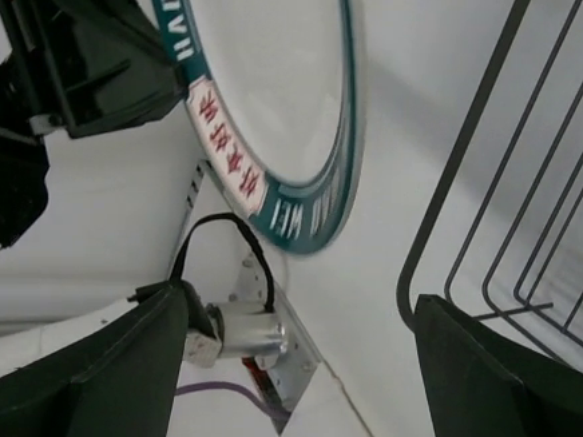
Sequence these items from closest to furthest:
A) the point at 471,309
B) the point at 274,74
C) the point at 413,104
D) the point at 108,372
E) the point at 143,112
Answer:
the point at 108,372, the point at 274,74, the point at 143,112, the point at 471,309, the point at 413,104

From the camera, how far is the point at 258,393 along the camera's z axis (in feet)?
2.177

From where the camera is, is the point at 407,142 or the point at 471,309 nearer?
the point at 471,309

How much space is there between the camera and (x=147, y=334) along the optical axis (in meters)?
0.115

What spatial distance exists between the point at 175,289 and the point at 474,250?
0.314 metres

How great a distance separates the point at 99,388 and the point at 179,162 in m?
0.811

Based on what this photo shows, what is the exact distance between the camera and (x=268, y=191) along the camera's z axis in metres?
0.225

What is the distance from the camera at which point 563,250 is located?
34.7cm

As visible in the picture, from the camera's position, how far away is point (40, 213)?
0.393 meters

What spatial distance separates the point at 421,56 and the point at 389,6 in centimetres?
7.7

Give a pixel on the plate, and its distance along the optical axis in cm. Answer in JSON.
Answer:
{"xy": [270, 52], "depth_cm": 21.3}

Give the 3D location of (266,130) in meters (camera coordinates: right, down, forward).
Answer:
(-0.010, -0.037, 0.225)

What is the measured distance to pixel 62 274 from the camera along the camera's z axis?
923 millimetres

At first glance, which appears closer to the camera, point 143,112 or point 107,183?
point 143,112

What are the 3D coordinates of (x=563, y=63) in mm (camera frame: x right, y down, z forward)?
(186, -106, 354)

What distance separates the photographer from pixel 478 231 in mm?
406

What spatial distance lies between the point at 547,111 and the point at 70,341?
1.523 feet

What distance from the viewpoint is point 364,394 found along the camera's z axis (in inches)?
19.88
